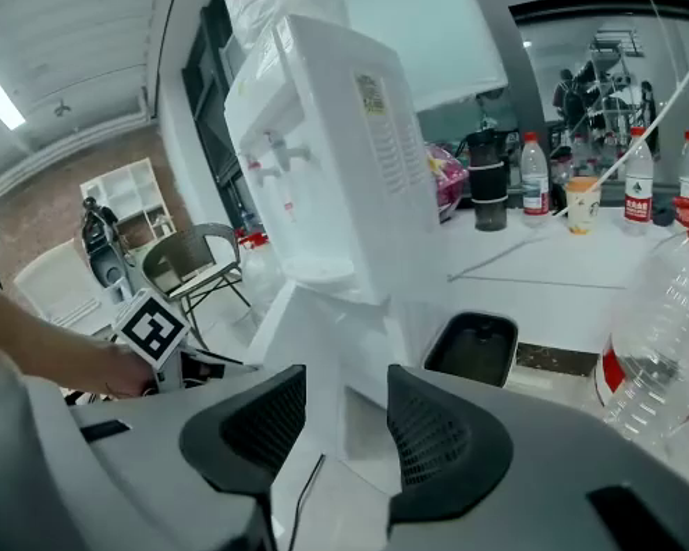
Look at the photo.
Depth to the point at (249, 121), please. Answer in centimeters.
Answer: About 32 centimeters
what is distance of the point at (217, 334) to the camera
Answer in centimeters.
Answer: About 124 centimeters
The point at (454, 146): more than 30 centimeters from the lens or not? True or false?
Answer: True
At what distance from the camera does the point at (191, 174) appear? Answer in centimeters.
Answer: About 184 centimeters
Tell me the distance from the viewpoint to the point at (354, 84). Answer in centimeters.
Answer: About 25 centimeters
How far is the point at (191, 174) located from the point at (192, 234)? Answer in centimeters.
Answer: About 129 centimeters
What depth would a depth sensor at the camera report for the point at (192, 234)? Answer in centimeters.
Answer: About 114 centimeters
How far away from the viewer does the point at (223, 340) sit? Answer in centimeters.
Answer: About 117 centimeters
